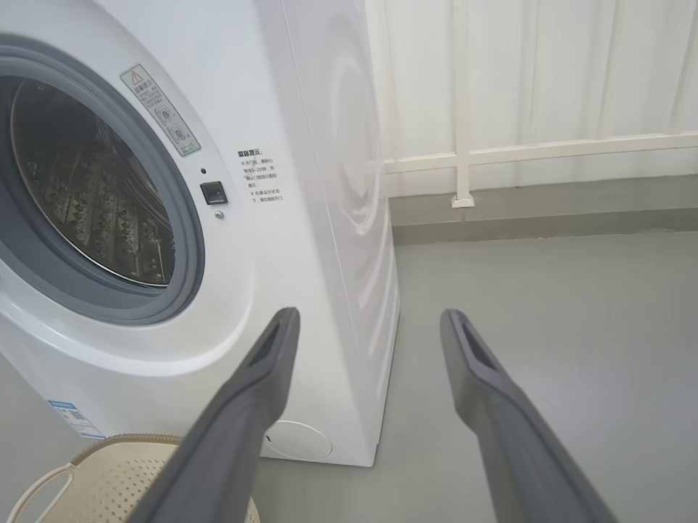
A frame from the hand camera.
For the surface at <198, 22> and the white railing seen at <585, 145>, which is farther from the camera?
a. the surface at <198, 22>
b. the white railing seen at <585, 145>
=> b. the white railing seen at <585, 145>
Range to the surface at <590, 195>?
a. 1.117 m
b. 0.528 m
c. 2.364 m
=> a. 1.117 m
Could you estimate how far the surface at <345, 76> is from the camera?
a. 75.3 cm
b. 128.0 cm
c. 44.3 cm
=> c. 44.3 cm
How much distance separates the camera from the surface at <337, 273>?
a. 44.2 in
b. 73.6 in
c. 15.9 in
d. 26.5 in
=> c. 15.9 in
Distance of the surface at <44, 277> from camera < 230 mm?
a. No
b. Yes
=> a. No
